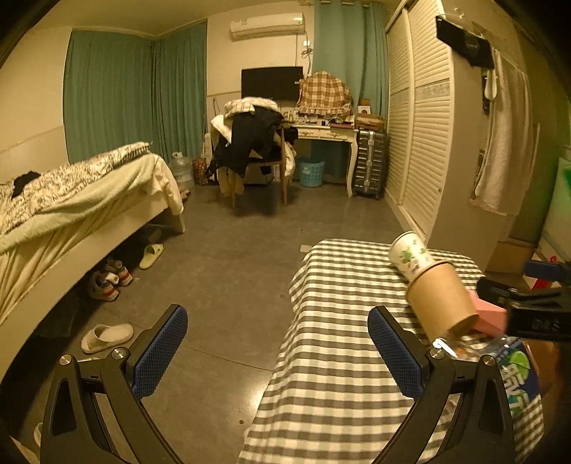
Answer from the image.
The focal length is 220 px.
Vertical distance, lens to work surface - 21.7 cm.
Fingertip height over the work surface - 11.8 cm.
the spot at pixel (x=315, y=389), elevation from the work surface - 0.0 cm.
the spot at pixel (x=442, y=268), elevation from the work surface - 8.2 cm.
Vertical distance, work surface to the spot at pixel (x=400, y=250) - 4.7 cm.
